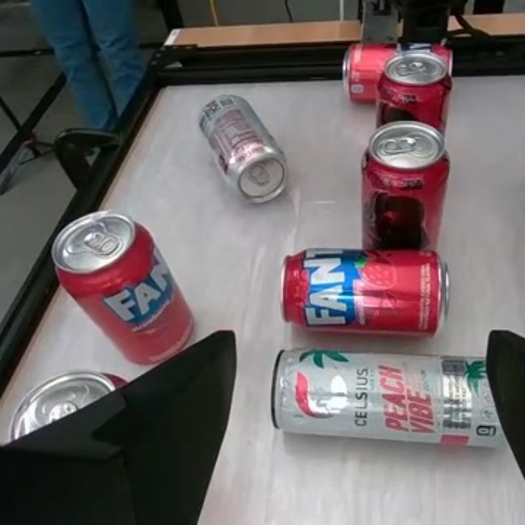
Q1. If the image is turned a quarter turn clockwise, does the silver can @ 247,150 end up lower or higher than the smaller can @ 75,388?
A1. Lower

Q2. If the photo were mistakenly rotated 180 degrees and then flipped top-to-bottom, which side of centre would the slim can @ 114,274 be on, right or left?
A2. Right

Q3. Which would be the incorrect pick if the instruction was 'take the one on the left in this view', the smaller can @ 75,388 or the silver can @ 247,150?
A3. The silver can

